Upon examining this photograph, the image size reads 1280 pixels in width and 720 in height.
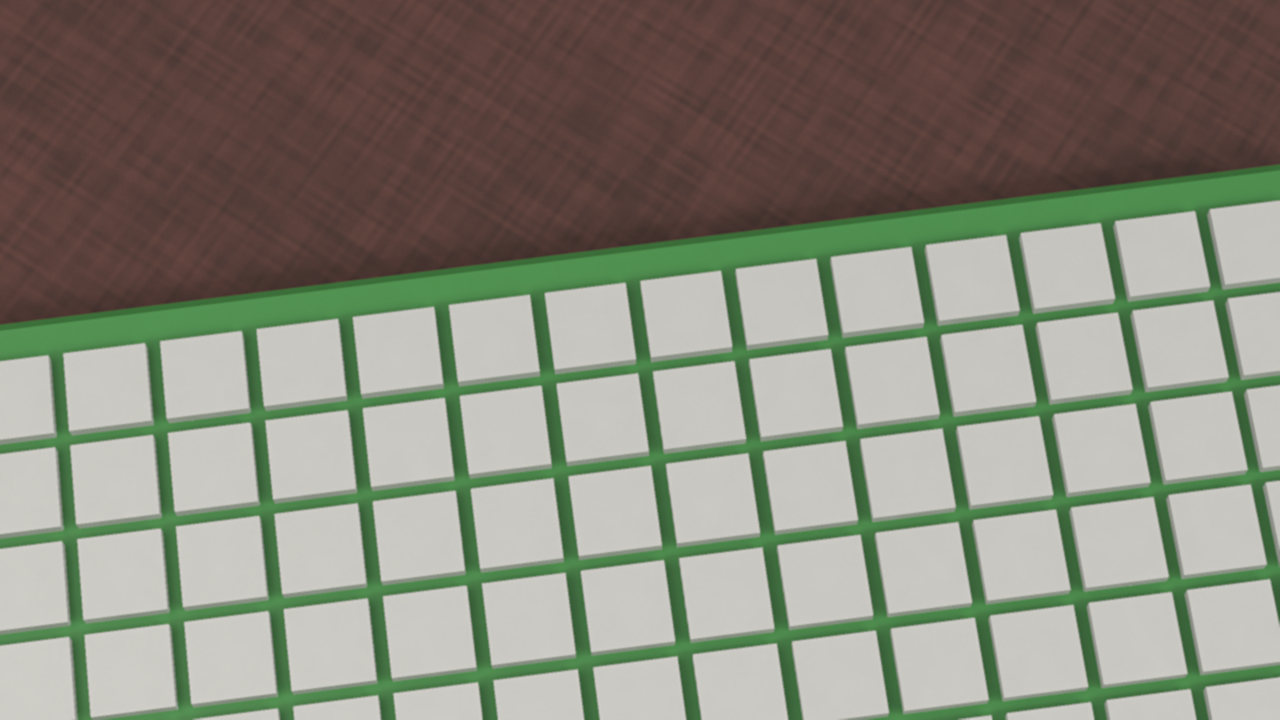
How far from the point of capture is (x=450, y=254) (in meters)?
0.631

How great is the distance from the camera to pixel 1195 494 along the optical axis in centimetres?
59.3

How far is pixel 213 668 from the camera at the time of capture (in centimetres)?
58.4

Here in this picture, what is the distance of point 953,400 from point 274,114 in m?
0.155

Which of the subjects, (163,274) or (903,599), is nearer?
(903,599)

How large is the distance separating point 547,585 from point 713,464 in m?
0.040

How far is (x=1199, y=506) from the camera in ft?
1.944

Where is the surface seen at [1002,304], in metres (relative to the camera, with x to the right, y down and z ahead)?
(0.071, -0.011, 0.606)

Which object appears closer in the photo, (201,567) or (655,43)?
(201,567)

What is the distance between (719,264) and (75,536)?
137mm

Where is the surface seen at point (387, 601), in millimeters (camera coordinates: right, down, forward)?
(-48, 46, 588)

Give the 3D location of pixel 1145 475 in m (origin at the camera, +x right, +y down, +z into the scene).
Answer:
(0.097, 0.022, 0.595)

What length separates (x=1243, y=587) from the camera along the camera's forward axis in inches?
23.13

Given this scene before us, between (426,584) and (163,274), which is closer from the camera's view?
(426,584)

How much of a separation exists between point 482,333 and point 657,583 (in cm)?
6.1

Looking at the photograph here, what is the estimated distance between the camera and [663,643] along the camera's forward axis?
1.920ft

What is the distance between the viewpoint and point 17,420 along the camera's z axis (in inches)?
23.61

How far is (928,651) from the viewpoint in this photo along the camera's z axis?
1.915 ft

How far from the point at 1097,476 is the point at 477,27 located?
0.162 meters

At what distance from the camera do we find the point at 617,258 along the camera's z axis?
61.3 centimetres

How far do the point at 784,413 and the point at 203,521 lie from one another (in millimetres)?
114
